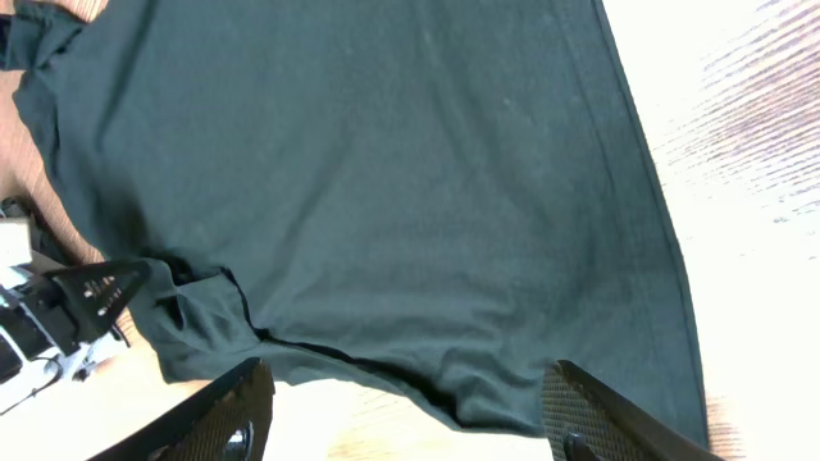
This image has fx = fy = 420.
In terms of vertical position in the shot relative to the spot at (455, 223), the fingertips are further down.
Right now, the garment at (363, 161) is 21.9 centimeters from the gripper tips.
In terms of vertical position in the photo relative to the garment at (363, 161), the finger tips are further down.
